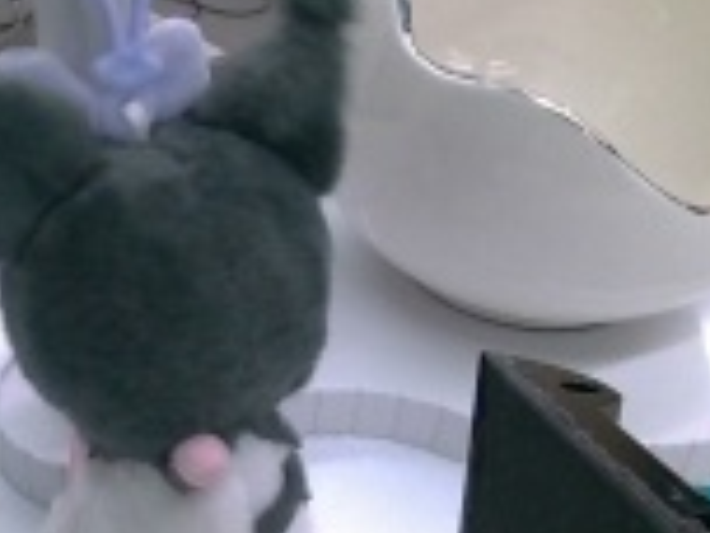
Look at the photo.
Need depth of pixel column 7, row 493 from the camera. 23 cm
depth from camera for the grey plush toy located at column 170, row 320 16 cm
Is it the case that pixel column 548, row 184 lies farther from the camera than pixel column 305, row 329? yes
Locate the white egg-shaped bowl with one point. column 609, row 81
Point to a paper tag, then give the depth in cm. The camera can't see the paper tag from here.
